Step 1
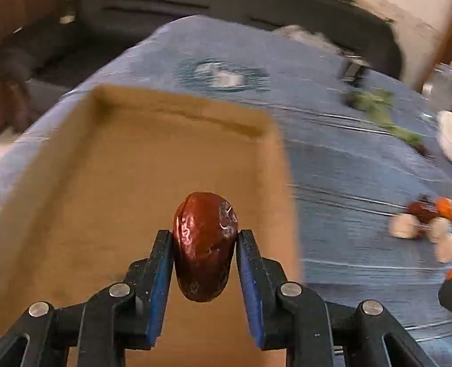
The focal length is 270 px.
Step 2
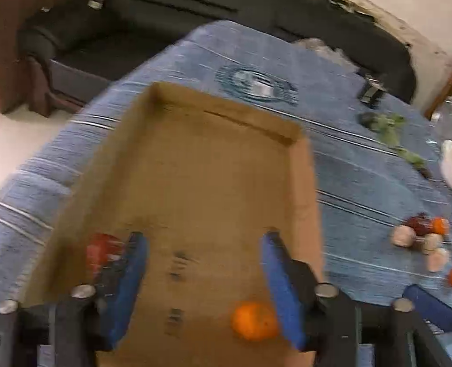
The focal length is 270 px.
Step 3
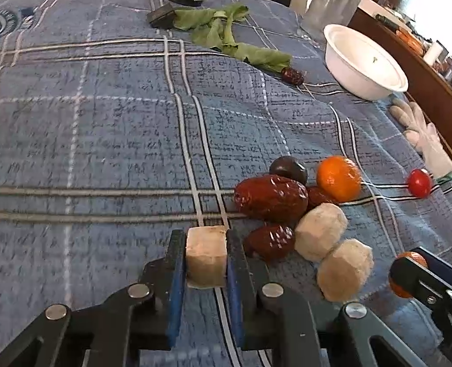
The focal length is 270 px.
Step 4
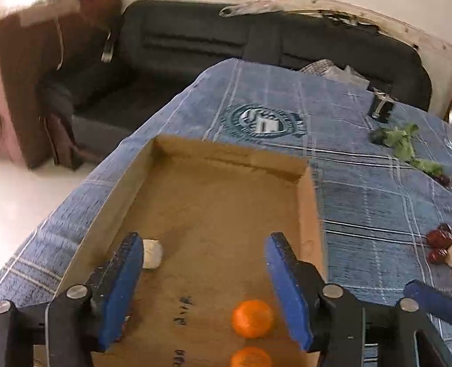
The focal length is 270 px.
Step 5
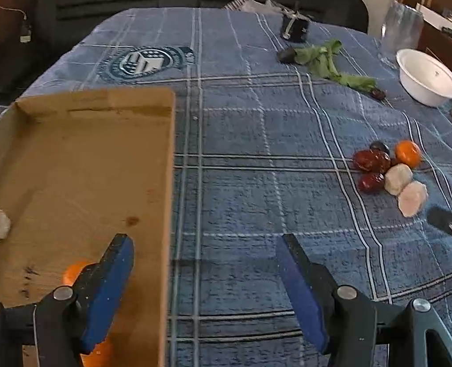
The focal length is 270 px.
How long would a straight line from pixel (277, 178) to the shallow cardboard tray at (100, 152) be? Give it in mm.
173 mm

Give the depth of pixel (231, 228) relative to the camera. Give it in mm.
214 mm

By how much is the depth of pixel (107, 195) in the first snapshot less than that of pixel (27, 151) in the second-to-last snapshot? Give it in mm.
1018 mm

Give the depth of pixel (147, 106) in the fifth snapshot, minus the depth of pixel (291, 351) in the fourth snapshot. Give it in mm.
83 mm

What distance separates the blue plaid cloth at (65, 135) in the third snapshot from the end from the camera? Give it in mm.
142 mm

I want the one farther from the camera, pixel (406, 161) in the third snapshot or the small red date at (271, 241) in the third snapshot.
Pixel (406, 161) in the third snapshot

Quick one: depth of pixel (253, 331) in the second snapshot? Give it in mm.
170 mm

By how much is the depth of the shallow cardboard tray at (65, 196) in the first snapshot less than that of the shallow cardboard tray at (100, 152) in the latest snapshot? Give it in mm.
45 mm

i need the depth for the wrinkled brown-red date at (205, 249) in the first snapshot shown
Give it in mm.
100 mm

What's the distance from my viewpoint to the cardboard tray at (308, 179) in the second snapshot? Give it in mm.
285 mm

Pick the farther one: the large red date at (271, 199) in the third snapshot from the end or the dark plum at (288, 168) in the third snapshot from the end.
The dark plum

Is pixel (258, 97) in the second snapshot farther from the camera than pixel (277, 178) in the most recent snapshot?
Yes

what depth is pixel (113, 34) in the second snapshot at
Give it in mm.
1217 mm

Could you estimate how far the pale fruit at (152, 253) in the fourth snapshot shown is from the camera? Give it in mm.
227 mm

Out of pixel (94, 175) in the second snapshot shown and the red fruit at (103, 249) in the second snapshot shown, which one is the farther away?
Pixel (94, 175) in the second snapshot shown

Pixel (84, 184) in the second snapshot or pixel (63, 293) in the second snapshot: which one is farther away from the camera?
Pixel (84, 184) in the second snapshot

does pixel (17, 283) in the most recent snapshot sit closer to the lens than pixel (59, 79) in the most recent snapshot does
Yes

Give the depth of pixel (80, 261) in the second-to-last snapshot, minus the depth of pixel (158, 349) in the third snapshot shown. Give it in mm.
135 mm

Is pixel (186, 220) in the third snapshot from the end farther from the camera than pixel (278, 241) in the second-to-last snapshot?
Yes

